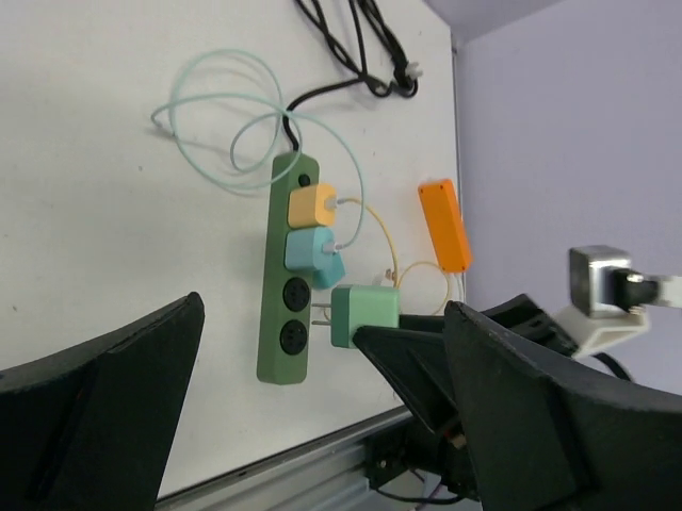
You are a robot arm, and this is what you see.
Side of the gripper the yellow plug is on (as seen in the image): left
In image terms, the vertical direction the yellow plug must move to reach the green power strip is down.
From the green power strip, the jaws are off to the right as seen in the photo.
